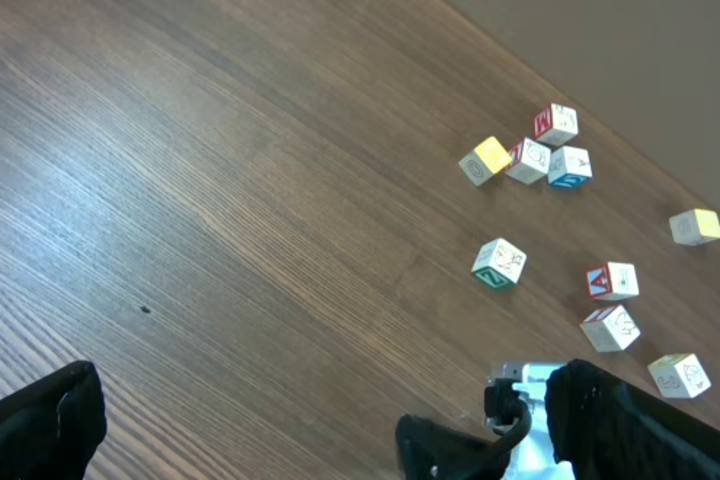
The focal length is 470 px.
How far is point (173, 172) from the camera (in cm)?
38.2
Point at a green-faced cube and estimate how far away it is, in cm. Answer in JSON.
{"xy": [502, 259], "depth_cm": 40.5}
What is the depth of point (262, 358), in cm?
35.1
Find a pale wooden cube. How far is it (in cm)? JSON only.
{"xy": [693, 226], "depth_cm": 49.5}
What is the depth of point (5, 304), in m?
0.317
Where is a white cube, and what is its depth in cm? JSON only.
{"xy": [677, 371], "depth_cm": 41.7}
